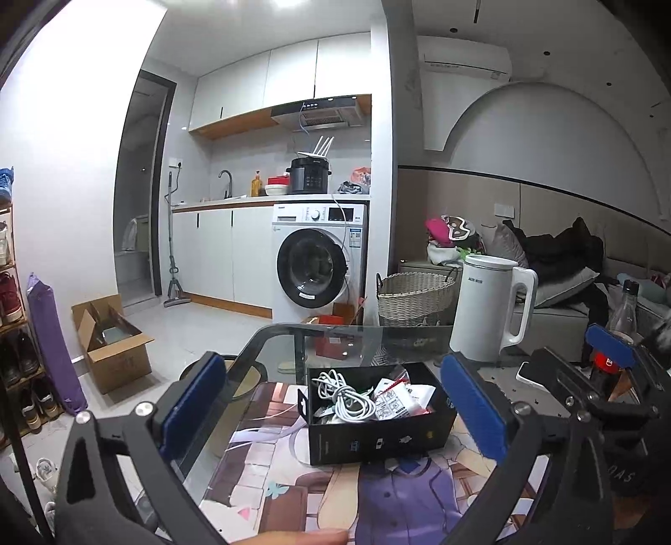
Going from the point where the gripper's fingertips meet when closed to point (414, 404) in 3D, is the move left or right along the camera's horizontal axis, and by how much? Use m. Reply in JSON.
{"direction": "right", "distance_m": 0.093}

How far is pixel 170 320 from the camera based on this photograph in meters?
1.704

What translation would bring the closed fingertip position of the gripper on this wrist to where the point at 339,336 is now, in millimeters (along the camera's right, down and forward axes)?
(14, 118, 549)

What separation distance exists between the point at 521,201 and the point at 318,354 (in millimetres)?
2043

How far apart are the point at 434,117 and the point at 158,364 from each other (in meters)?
2.554

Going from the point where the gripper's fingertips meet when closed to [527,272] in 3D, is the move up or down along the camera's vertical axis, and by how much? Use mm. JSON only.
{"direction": "up", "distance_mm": 48}

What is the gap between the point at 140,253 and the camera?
6.108 feet

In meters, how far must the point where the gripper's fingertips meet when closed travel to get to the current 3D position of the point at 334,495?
0.209

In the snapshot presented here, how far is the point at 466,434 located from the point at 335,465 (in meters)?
0.190

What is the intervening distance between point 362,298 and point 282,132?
5.673 feet

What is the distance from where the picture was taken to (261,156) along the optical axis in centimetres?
220.7

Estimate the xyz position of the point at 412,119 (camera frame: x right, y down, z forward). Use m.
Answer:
(0.649, -1.316, 1.755)

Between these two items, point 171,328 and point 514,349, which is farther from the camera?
point 171,328

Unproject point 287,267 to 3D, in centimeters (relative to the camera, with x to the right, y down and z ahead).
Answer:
(-29.5, -7.7, 163.7)

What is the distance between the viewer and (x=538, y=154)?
4.890 feet

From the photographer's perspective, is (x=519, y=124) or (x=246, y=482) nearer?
(x=246, y=482)

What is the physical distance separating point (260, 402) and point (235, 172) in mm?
2491

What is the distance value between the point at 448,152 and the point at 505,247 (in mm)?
1004

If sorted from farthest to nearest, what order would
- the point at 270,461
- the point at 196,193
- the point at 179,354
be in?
the point at 196,193
the point at 179,354
the point at 270,461

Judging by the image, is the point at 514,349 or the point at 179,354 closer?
the point at 514,349

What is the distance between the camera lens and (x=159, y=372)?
1.027m

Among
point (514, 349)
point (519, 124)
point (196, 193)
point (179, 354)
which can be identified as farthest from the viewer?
point (196, 193)

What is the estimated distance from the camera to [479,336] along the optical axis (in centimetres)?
49.3

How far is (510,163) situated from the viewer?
5.262 feet

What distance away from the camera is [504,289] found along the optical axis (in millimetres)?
455

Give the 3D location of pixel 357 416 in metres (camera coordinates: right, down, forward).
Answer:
(0.025, 0.147, 0.249)

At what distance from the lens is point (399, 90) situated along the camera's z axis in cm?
171.2
